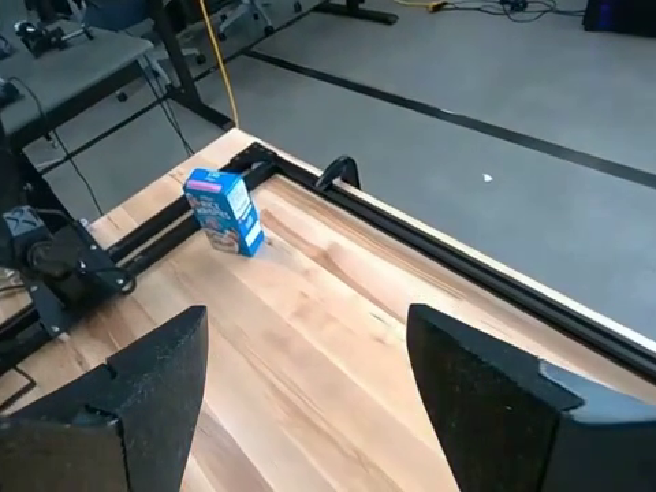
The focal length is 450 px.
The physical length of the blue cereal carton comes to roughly 135 millimeters.
